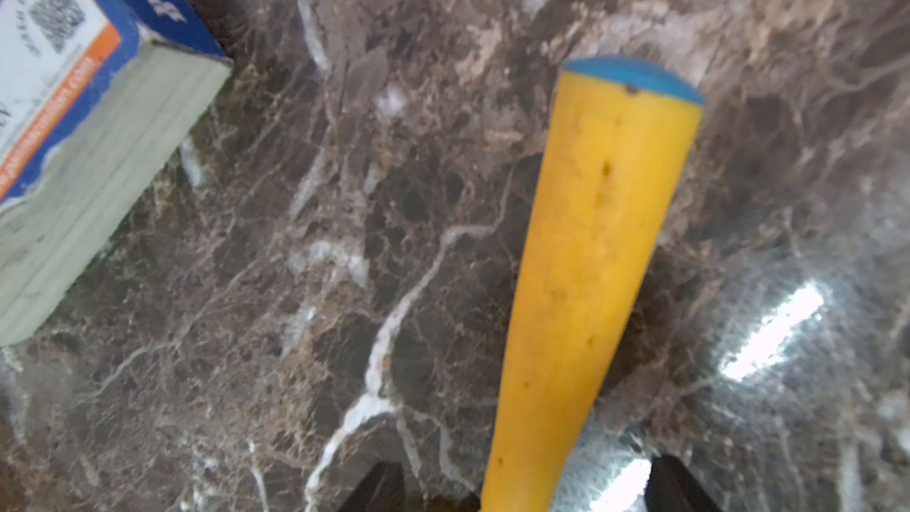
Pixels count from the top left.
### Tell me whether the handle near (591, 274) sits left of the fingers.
No.

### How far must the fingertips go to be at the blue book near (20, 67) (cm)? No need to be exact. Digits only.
15

